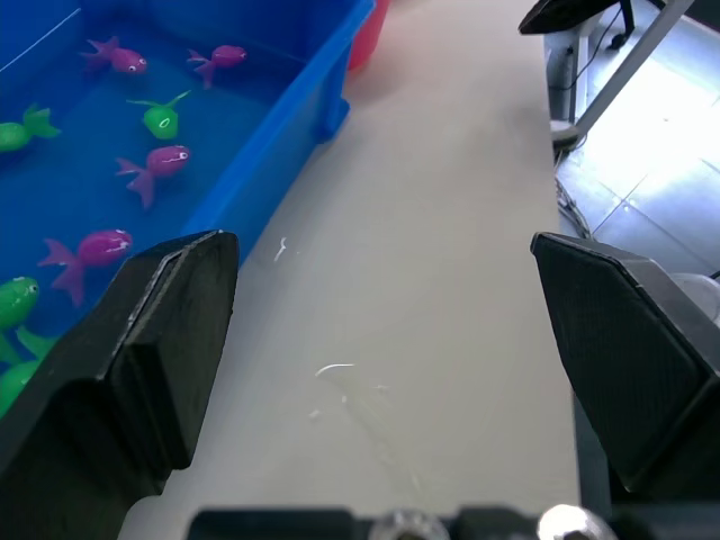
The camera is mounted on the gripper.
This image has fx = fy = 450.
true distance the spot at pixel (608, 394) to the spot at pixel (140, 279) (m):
0.077
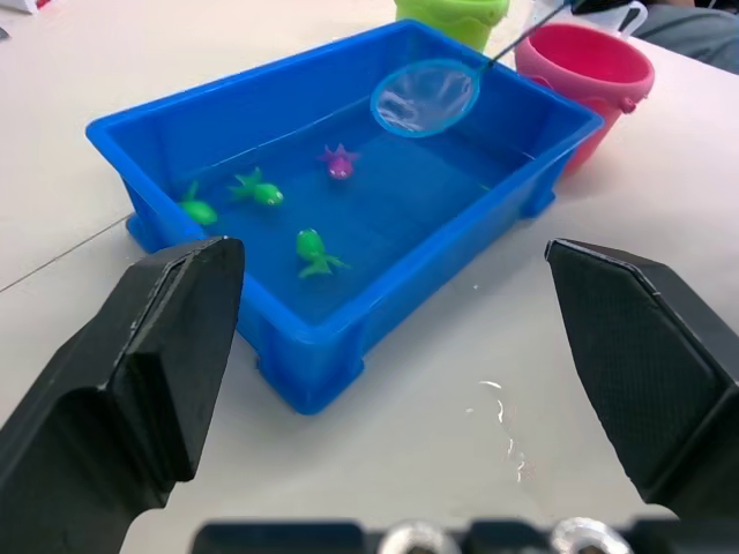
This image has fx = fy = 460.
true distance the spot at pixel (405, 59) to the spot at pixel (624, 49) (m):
0.178
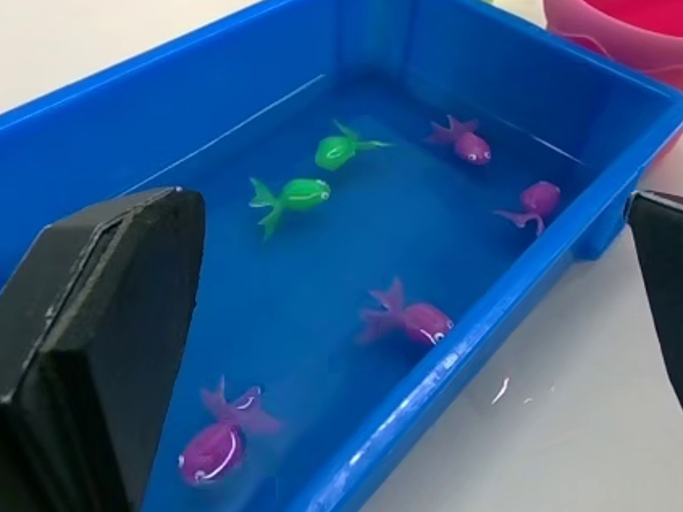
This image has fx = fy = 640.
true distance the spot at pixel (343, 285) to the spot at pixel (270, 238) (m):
0.040
